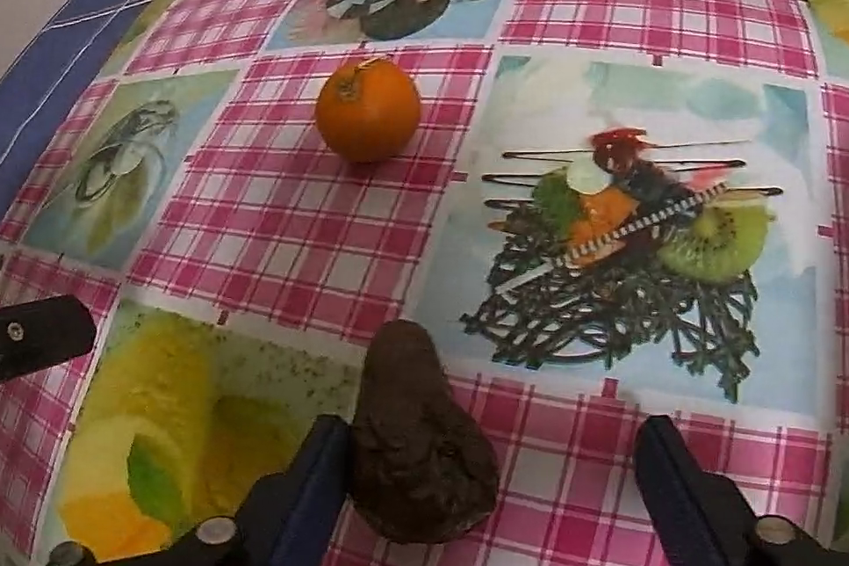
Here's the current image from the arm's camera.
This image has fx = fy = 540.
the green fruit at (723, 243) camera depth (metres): 0.143
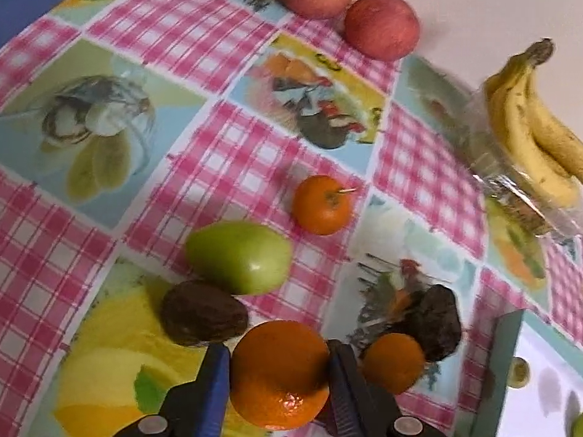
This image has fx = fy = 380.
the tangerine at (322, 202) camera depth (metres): 0.211
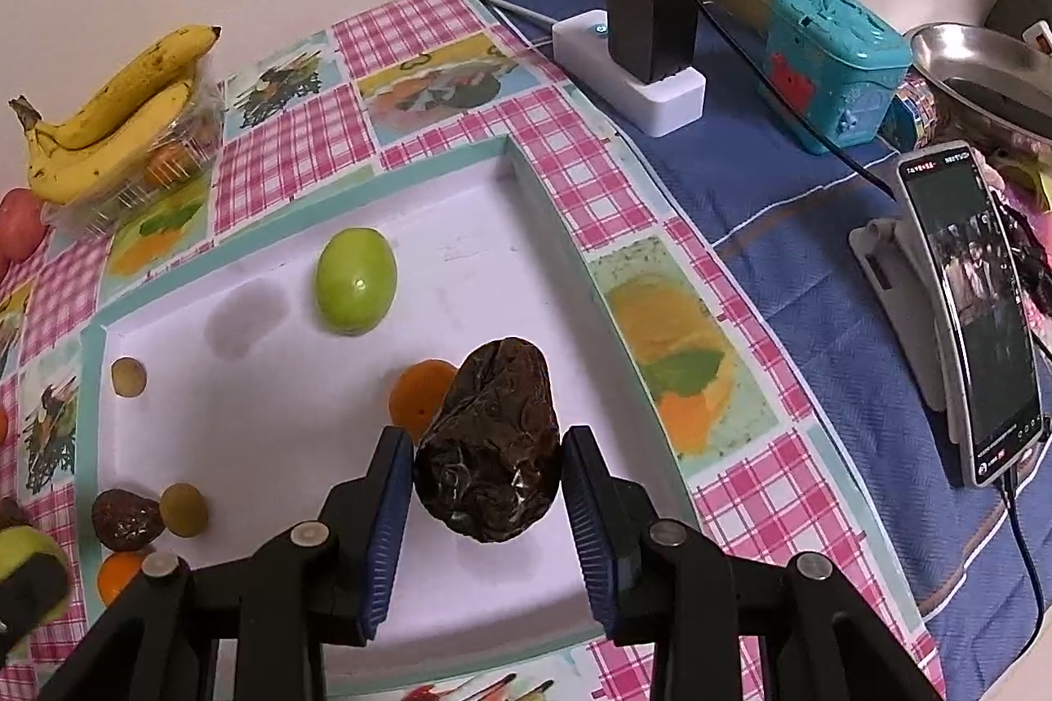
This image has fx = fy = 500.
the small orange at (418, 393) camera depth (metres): 0.189
